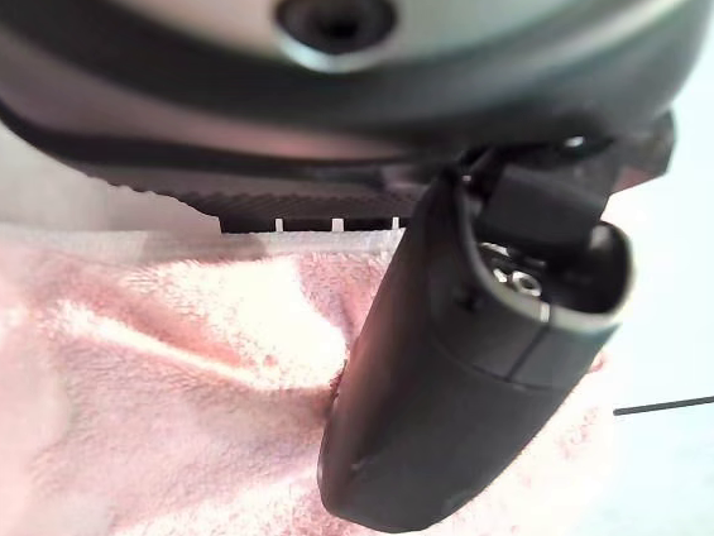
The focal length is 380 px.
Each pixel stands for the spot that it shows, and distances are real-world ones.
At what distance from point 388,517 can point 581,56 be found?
0.296ft

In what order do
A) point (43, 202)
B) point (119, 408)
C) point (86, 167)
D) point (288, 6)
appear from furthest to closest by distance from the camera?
point (43, 202)
point (119, 408)
point (86, 167)
point (288, 6)

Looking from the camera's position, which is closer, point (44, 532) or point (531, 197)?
point (531, 197)

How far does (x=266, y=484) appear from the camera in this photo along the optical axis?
110 millimetres

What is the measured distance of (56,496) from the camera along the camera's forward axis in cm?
11.4

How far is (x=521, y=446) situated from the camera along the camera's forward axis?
66 mm

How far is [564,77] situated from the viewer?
4.6 cm

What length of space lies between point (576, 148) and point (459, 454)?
0.053 metres

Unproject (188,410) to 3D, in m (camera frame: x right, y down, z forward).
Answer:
(-0.049, 0.041, 0.107)

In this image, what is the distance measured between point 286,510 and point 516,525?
0.305 ft

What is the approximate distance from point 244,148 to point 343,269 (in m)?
0.063

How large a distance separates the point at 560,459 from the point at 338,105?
0.499ft

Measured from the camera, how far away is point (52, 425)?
113 mm

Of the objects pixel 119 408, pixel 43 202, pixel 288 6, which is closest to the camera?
pixel 288 6

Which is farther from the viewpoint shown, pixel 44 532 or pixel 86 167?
pixel 44 532

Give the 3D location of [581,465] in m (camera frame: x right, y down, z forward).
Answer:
(0.087, 0.076, 0.143)

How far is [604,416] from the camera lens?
148 mm

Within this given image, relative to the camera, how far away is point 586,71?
0.045 m

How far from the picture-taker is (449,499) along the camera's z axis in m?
0.074

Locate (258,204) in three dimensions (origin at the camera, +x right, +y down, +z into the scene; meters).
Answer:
(-0.024, -0.015, 0.092)

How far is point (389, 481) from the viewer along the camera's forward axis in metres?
0.076

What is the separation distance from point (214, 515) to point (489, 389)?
0.329 ft

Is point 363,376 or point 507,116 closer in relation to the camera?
point 507,116
